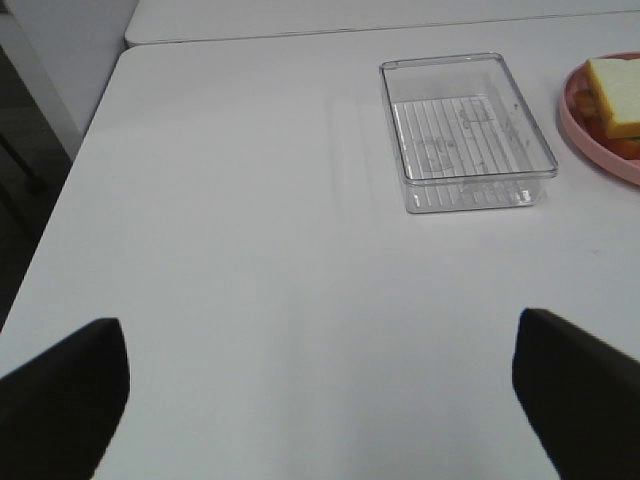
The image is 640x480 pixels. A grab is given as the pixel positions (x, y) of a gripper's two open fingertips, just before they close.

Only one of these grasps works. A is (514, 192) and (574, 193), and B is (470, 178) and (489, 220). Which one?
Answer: B

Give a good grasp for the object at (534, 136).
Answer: [[378, 141], [404, 139]]

